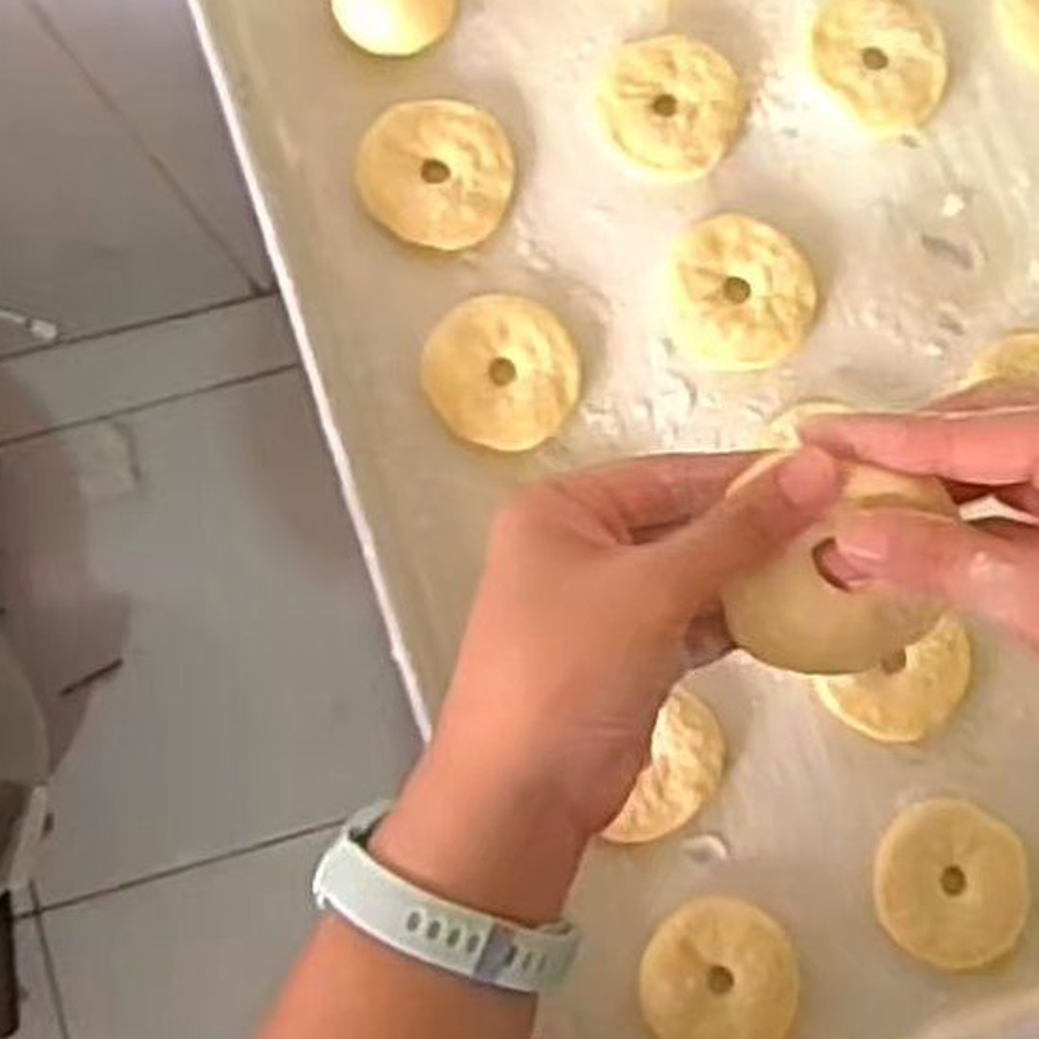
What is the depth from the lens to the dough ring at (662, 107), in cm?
58.5
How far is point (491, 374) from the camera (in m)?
0.556
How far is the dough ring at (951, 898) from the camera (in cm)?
54.7
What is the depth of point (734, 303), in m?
0.570
